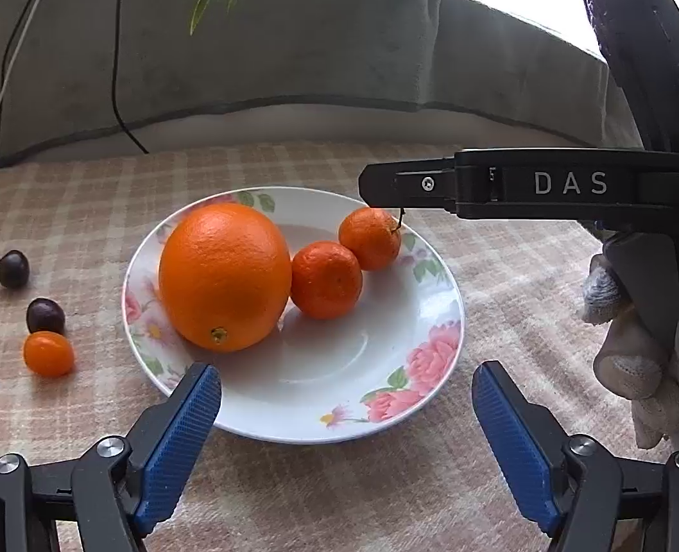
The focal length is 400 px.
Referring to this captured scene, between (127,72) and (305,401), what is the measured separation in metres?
0.32

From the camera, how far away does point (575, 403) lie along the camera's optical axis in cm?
20.7

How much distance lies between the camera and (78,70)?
262 millimetres

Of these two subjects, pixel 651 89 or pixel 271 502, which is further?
pixel 271 502

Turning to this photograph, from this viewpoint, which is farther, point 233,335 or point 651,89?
point 233,335

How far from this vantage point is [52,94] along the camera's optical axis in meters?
0.26

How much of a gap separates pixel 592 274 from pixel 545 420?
0.303 feet

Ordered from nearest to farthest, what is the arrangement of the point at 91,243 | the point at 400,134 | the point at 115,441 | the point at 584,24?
the point at 115,441, the point at 91,243, the point at 400,134, the point at 584,24

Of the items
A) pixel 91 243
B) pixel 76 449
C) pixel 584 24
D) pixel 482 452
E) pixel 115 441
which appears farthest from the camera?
pixel 584 24

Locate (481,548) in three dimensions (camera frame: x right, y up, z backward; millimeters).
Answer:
(64, -125, -140)

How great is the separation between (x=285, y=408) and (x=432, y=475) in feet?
0.25

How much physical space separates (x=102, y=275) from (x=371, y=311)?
0.17 meters

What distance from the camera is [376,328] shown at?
21.8 cm

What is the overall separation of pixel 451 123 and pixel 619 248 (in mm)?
389

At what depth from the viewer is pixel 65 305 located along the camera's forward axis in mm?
193

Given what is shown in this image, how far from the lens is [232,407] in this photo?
15.2 centimetres

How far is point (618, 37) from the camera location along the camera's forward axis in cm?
8.6

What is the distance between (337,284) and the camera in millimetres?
200

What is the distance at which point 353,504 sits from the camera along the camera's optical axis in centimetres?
15.0

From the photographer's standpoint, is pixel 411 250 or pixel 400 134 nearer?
pixel 411 250

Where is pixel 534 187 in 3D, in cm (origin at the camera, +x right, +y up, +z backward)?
(5.5, 2.5, -10.1)

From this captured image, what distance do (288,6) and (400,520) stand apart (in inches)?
15.48

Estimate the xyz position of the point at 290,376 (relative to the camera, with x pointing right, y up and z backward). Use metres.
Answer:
(-0.024, -0.049, -0.188)
